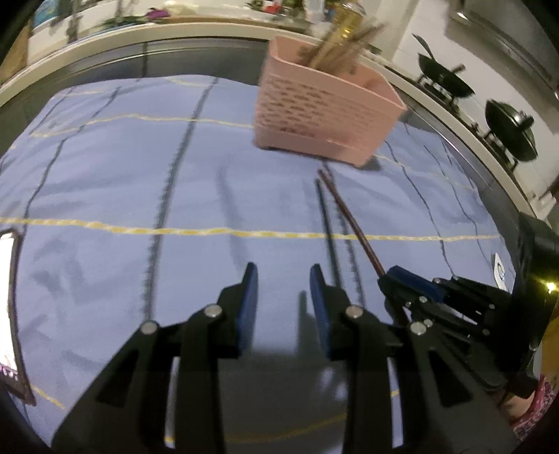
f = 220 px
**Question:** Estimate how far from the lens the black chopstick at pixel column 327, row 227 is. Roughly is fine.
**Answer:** 19 cm

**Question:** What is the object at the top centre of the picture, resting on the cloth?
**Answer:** A pink container

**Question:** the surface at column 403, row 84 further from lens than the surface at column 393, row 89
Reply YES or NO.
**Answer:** YES

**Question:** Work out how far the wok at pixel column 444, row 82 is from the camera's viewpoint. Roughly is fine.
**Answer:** 55 cm

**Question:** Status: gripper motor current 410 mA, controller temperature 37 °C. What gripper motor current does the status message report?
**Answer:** 410 mA

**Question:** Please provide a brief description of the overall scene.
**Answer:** A black gripper reaches over a surface covered with a checked cloth, where two thin sticks lie close together. A pink container holding several items stands beyond them, and two small dark pans are visible off to one side.

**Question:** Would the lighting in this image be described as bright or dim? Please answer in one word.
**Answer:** Bright

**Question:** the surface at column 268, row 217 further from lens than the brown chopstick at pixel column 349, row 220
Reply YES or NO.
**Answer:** NO

